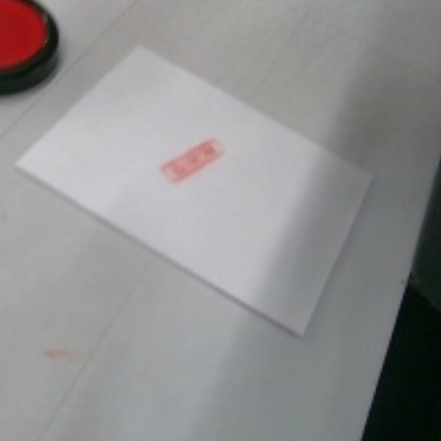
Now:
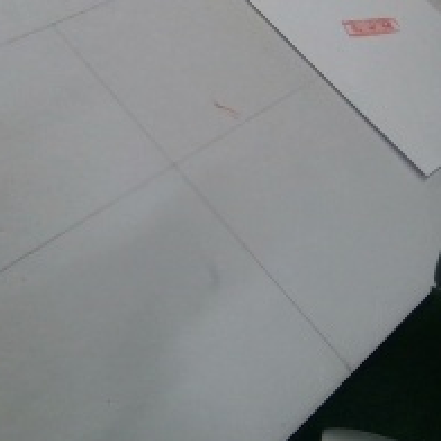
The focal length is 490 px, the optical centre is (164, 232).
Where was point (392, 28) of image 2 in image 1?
[215, 152]
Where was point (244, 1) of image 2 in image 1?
[43, 188]
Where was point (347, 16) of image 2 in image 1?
[164, 158]
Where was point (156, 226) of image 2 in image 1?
out of view
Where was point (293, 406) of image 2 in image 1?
out of view
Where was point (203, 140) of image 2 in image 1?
[44, 414]
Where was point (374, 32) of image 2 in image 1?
[198, 166]
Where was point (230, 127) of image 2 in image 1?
[72, 377]
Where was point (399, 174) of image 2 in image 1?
[273, 345]
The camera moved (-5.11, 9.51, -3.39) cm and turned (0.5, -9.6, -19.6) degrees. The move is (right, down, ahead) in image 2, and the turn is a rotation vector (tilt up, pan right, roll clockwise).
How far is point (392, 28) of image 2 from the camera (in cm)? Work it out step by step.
In image 1: (215, 152)
Lens distortion: small
Without the rotation = (215, 152) rotated by (-0.5, 9.6, 19.6) degrees = (323, 190)
Shift in y = 190 − 28 = 162 px
Pixels from centre = 190 − 232 = -42 px
Depth = (focal length × move down − pixels from centre × move ahead) ÷ shift = (490 × 9.51 − (-42) × (-3.39)) ÷ 162 = (4659.9 − 142.38) ÷ 162 = 4517.52 ÷ 162 = 27.9 cm
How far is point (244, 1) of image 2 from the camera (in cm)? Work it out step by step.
In image 1: (43, 188)
Lens distortion: small
Without the rotation = (43, 188) rotated by (-0.5, 9.6, 19.6) degrees = (146, 170)
Shift in y = 170 − 1 = 169 px
Pixels from centre = 170 − 232 = -62 px
Depth = (focal length × move down − pixels from centre × move ahead) ÷ shift = (490 × 9.51 − (-62) × (-3.39)) ÷ 169 = (4659.9 − 210.18) ÷ 169 = 4449.72 ÷ 169 = 26.3 cm
